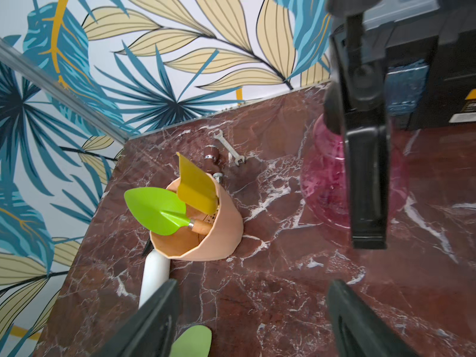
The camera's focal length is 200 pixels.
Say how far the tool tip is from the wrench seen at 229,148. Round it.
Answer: 45 centimetres from the fingertips.
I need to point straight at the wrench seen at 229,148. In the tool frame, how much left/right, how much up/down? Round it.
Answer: You'd move 6 centimetres left and 9 centimetres down.
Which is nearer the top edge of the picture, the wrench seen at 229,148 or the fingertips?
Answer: The wrench seen at 229,148 is closer to the top edge than the fingertips.
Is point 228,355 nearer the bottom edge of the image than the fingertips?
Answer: Yes.
